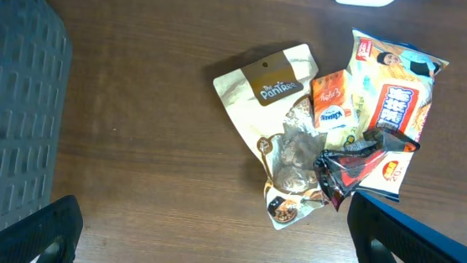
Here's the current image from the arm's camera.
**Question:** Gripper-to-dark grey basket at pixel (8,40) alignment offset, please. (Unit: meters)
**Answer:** 0.193 meters left and 0.022 meters up should do it.

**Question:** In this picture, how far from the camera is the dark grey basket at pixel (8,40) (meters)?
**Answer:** It's roughly 0.250 meters from the lens.

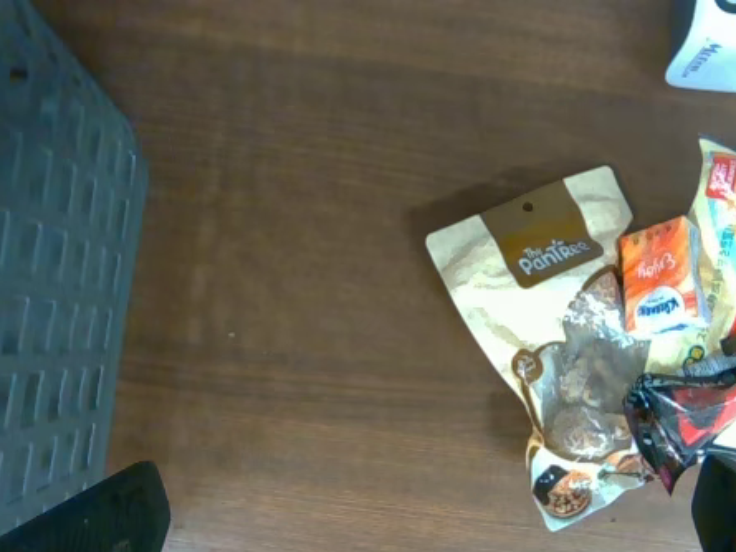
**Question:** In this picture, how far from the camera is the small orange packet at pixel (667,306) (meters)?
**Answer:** It's roughly 0.351 meters from the lens.

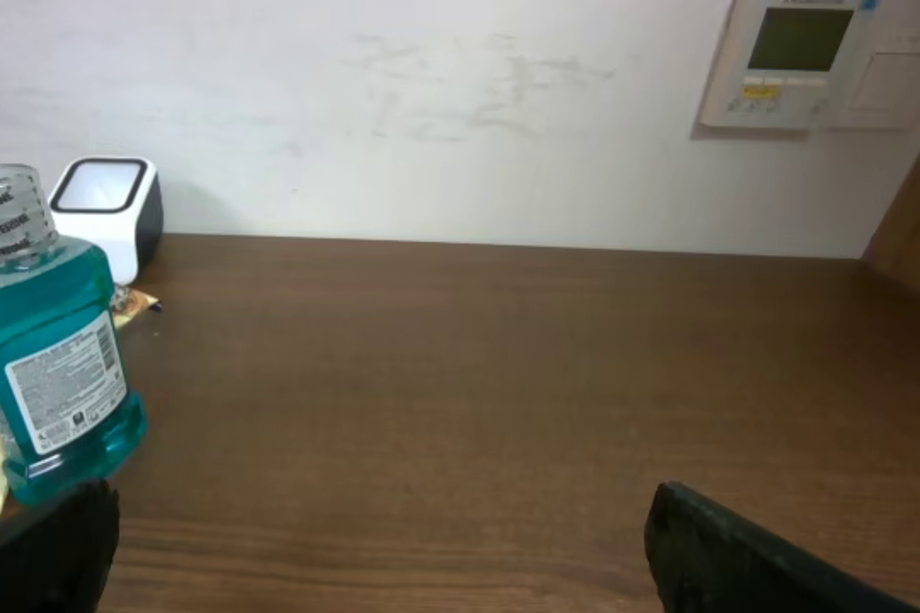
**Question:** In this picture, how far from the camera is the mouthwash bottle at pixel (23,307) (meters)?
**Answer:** It's roughly 0.246 meters from the lens.

